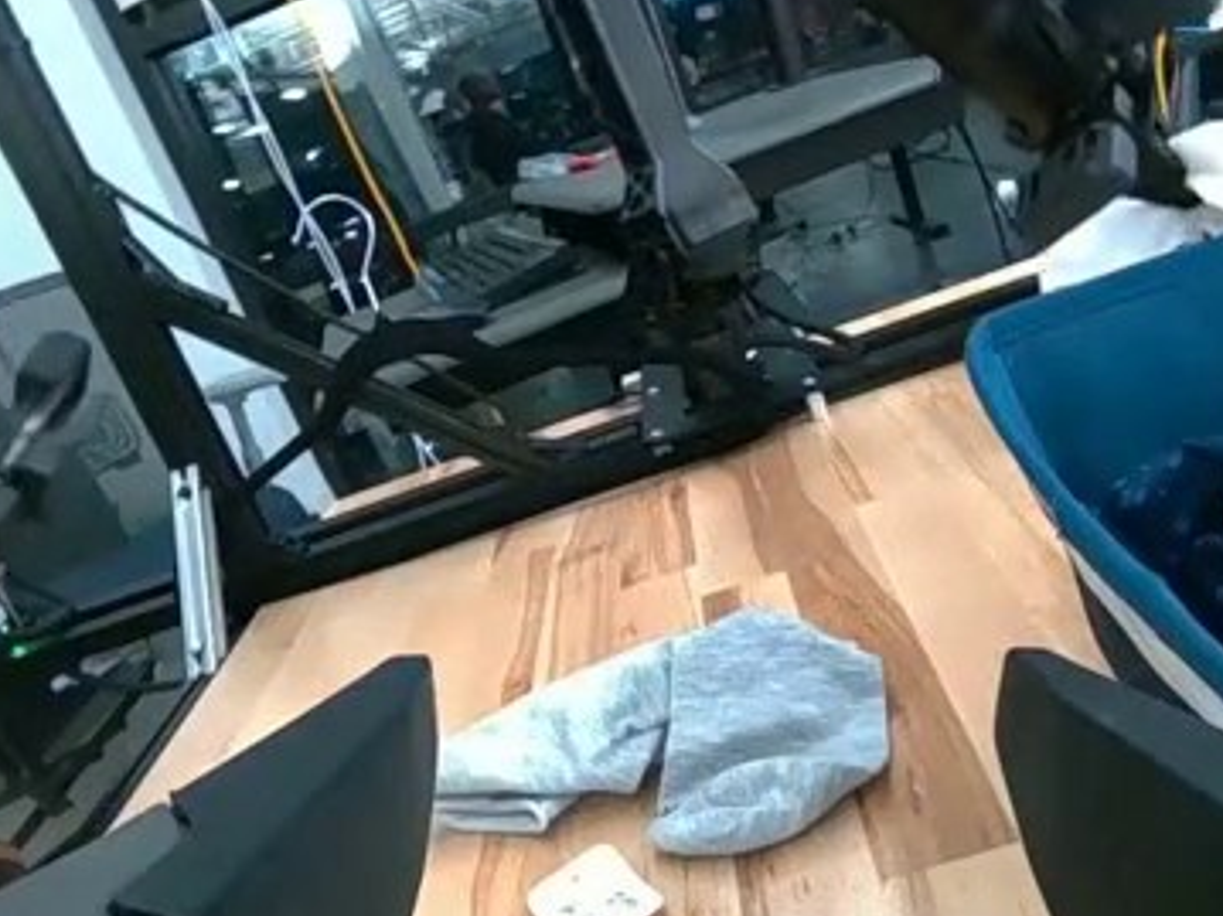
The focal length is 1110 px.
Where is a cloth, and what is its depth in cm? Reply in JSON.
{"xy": [740, 703], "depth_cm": 41.8}
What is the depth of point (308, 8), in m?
3.273
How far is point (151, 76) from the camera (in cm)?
319.3
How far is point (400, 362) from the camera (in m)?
0.741
